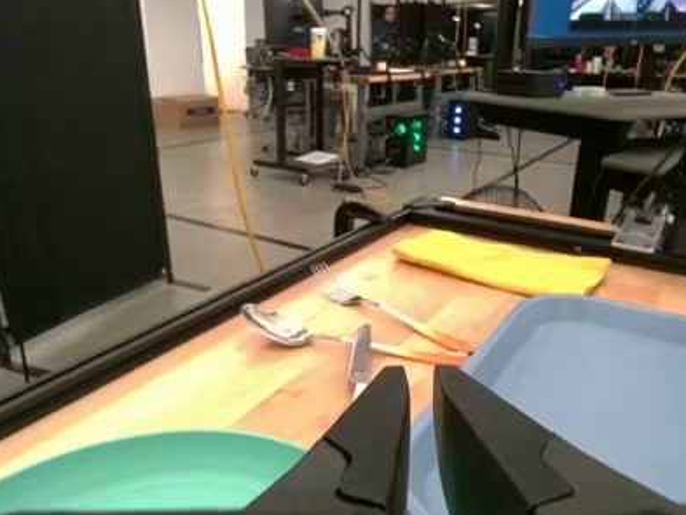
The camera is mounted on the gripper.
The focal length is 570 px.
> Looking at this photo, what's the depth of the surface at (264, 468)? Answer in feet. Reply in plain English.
1.0 feet, roughly.
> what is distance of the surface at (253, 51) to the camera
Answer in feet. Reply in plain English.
16.1 feet or so.
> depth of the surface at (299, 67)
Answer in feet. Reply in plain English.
Estimated at 15.0 feet.
